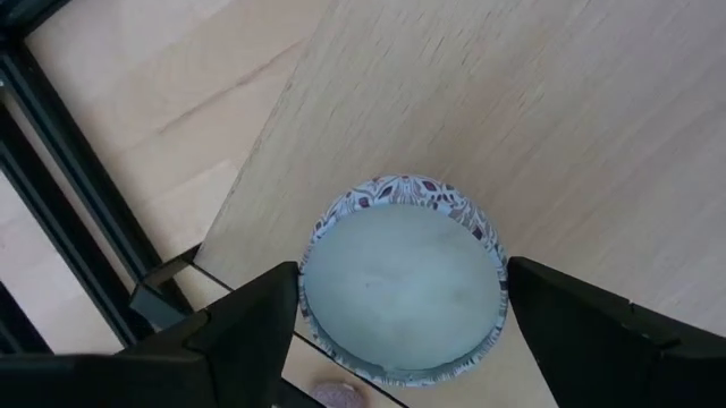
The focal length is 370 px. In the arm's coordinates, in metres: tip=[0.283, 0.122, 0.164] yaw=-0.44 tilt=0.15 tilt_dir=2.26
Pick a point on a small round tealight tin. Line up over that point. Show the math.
Small round tealight tin: at (403, 287)
Spot straight below the gripper: (399, 271)
Gap right in the picture ~ 0.002 m
Gap up in the picture ~ -0.001 m
Picture right, in the arm's axes = (cos(yaw), sin(yaw)) = (cos(-0.44), sin(-0.44)) = (0.905, -0.426)
Picture up, in the arm's axes = (-sin(yaw), cos(yaw)) = (0.426, 0.905)
Move = gap right * picture right + gap up * picture up = 0.002 * (0.905, -0.426) + (-0.001) * (0.426, 0.905) = (0.001, -0.002) m
Target = tip + move = (0.283, 0.122) + (0.001, -0.002) = (0.284, 0.120) m
Distance to move = sqrt(0.001**2 + (-0.002)**2) = 0.002 m
Lined up already (within 0.02 m)? 0.002 < 0.02, so yes
